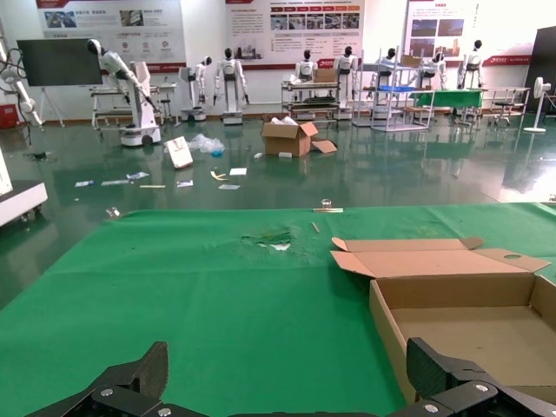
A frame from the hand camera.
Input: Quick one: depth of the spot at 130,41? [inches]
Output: 206.6 inches.
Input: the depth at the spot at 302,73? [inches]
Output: 206.2 inches.
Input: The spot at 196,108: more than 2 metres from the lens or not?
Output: Yes.
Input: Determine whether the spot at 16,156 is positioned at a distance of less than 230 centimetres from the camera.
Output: No.
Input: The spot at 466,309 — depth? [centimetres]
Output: 46.7 centimetres.
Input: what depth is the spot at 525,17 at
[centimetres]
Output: 528.9 centimetres.
